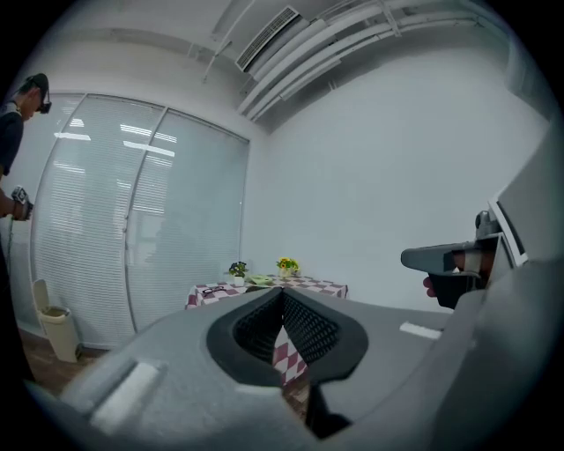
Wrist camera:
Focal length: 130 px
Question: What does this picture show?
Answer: It shows a gripper's-eye view of a white-walled room with a person at the left edge and a checkered-cloth table holding flowers in the background.

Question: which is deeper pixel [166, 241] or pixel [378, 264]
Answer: Pixel [166, 241].

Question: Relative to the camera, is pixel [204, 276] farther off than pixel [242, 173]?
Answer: No.

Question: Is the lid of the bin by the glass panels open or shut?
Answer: The bin's lid is open, standing upright.

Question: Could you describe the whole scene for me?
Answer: This is a wide fisheye view of a bright room with white walls, exposed pipes and ducts overhead, and large glass panels with blinds on the left. A table with a checkered cloth and potted flowers stands in the background, while a gripper with dark ridged fingers fills the foreground. A person wearing a headset stands at the left edge near a pale bin.

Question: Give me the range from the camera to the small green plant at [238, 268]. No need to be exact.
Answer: ~30 inches.

